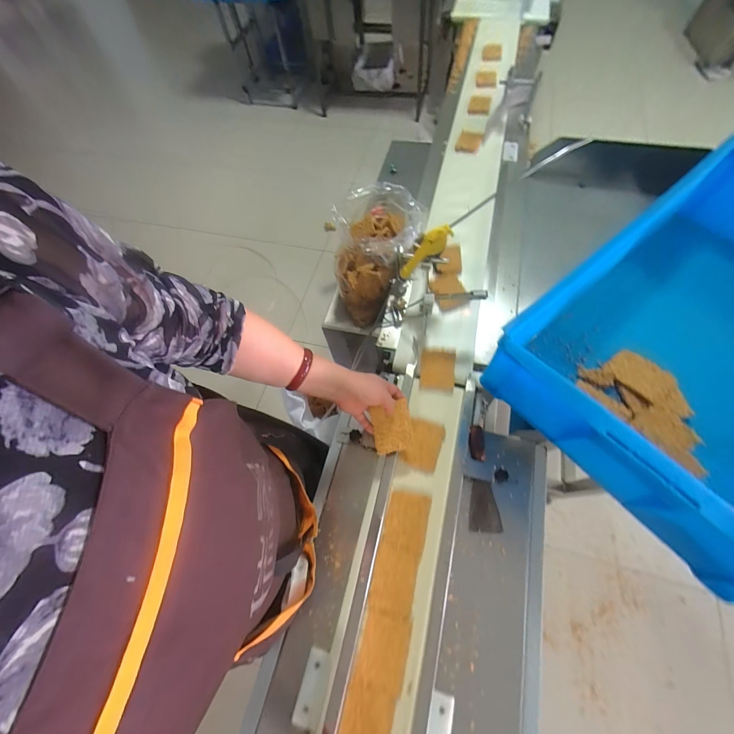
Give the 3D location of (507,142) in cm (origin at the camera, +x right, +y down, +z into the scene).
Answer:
(42.5, -68.1, 97.4)

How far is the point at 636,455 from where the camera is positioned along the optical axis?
1.145 ft

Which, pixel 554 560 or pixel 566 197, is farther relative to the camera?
pixel 554 560

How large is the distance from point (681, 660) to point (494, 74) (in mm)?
1950

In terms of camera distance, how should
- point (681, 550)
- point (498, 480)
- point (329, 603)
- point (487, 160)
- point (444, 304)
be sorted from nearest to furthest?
point (681, 550) → point (329, 603) → point (498, 480) → point (444, 304) → point (487, 160)

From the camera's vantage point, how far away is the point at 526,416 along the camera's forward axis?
1.735ft

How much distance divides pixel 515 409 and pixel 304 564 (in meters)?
0.407

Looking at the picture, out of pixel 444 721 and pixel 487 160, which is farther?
pixel 487 160

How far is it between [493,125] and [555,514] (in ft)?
4.494

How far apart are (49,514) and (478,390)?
2.053ft

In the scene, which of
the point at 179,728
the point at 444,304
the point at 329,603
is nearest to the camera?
the point at 179,728

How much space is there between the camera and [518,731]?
0.426 metres

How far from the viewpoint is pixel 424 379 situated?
673 mm

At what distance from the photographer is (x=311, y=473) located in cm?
60.7

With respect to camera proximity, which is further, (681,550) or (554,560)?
(554,560)

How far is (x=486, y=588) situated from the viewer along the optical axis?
1.642 feet

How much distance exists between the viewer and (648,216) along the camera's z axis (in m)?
0.497

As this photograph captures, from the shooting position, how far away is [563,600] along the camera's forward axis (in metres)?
1.076

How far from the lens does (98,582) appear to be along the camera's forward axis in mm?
157

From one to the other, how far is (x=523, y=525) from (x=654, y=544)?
93.9cm

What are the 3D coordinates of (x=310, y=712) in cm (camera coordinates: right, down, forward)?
(-8.0, 48.4, 45.0)

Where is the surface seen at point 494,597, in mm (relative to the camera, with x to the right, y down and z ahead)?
(196, 353, 492)

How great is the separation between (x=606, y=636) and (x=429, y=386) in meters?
1.075
